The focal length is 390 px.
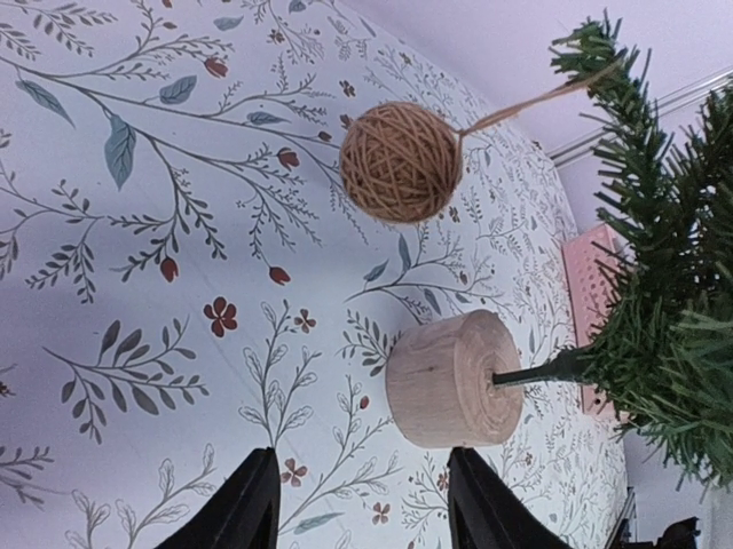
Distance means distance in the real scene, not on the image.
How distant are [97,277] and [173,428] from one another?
67mm

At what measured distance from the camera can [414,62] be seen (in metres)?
0.399

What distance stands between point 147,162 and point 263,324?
95mm

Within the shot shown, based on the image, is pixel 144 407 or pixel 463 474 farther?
pixel 144 407

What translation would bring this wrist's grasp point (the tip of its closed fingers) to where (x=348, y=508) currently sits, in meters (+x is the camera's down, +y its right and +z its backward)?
(0.070, -0.008, -0.080)

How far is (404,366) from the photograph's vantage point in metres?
0.213

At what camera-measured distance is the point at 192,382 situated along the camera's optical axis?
0.478 ft

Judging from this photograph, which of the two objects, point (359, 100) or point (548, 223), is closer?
point (359, 100)

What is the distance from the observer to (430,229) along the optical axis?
0.302 meters

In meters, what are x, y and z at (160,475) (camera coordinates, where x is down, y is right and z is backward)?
(0.080, -0.078, -0.123)

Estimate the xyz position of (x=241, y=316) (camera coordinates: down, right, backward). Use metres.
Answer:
(0.021, -0.056, -0.171)

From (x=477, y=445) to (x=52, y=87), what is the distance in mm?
285

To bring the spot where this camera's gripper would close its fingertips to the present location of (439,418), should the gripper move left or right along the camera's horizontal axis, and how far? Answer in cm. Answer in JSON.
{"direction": "right", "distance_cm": 4.0}

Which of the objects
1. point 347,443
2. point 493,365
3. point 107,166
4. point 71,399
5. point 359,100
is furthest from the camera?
point 359,100

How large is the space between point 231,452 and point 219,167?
0.137 m

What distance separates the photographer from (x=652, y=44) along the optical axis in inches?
17.12

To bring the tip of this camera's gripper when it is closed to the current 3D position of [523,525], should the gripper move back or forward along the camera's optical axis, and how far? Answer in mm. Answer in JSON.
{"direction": "back", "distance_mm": 36}

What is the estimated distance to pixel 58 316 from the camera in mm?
115

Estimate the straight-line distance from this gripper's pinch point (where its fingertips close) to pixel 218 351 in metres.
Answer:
0.092

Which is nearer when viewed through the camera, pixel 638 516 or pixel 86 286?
pixel 86 286

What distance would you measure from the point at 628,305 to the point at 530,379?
0.070 metres

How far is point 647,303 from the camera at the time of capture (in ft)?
0.419

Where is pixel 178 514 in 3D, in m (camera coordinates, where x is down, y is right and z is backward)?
(0.096, -0.073, -0.121)

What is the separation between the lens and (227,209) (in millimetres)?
183

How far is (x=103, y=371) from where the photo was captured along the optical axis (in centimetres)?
12.1

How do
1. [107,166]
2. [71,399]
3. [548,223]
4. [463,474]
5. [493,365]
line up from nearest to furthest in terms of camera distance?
1. [463,474]
2. [71,399]
3. [107,166]
4. [493,365]
5. [548,223]

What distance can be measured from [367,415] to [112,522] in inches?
5.44
